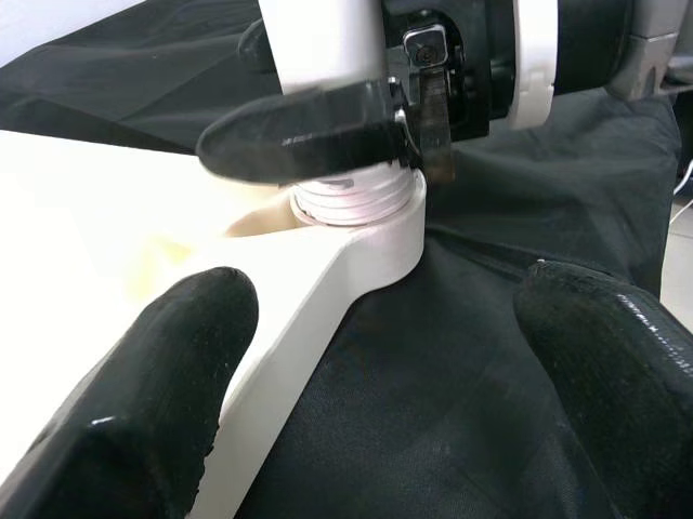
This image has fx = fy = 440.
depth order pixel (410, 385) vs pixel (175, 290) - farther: pixel (410, 385)
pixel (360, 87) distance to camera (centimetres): 10
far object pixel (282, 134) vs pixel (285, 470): pixel (285, 470)
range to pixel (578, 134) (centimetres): 23
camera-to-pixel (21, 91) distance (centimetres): 36
